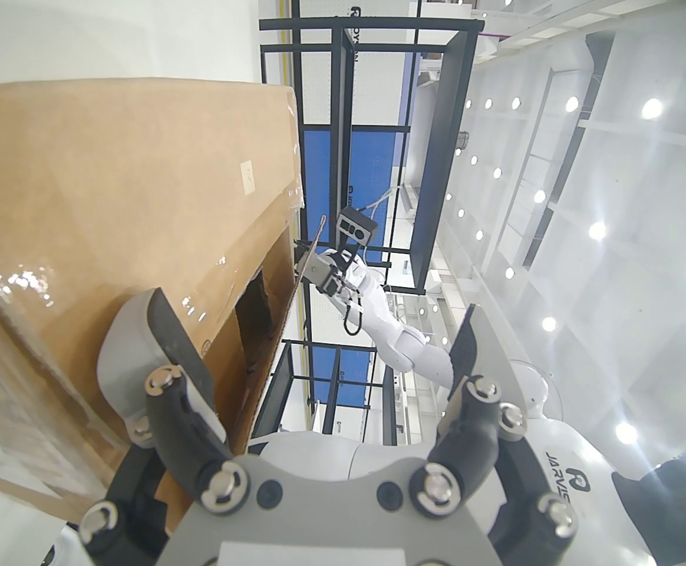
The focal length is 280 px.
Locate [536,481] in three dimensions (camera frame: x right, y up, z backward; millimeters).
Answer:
(48, -49, -66)

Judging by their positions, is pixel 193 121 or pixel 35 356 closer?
pixel 35 356

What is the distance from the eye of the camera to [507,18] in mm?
3854

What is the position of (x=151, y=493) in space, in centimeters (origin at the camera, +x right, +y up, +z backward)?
(-5.2, -5.7, -6.9)

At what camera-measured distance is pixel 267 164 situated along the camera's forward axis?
22.3 cm

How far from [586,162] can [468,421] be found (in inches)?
219.53

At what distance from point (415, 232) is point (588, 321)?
4269 mm

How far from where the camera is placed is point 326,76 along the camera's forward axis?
260.9 centimetres

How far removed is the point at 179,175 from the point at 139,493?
4.39 inches

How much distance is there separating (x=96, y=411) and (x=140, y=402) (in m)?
0.016

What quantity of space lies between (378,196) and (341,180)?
1974 millimetres

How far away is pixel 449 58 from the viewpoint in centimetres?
87.0

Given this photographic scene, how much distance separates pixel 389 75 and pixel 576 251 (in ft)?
12.331

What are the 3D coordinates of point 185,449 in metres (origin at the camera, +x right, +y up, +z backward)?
(-0.037, -0.039, -0.061)

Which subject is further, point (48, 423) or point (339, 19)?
point (339, 19)

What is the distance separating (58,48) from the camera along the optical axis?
7.20 inches

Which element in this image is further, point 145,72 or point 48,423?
point 145,72

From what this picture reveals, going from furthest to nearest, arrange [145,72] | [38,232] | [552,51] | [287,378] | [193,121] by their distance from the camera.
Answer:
[552,51]
[287,378]
[145,72]
[193,121]
[38,232]

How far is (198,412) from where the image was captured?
0.235 ft

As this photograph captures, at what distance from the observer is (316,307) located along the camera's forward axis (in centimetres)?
374.3

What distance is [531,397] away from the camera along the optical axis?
528mm

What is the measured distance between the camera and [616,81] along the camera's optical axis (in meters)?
3.463

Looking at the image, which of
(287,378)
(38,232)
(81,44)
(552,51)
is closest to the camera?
(38,232)
